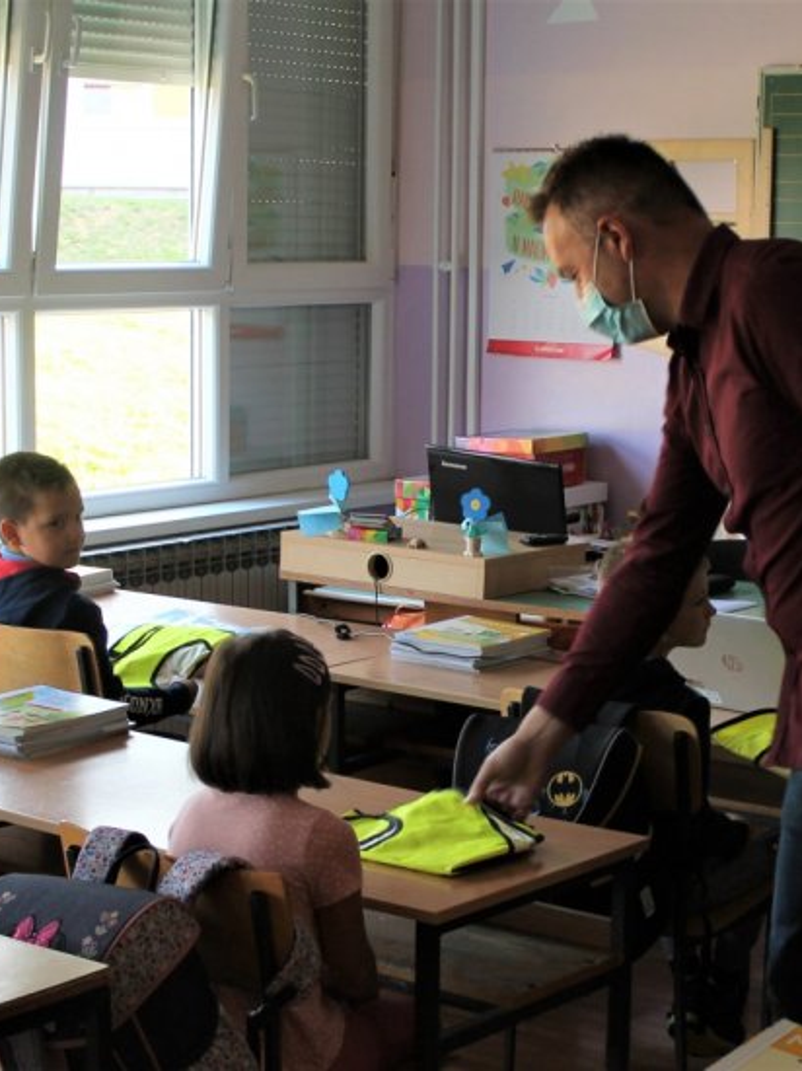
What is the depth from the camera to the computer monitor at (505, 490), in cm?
535.5
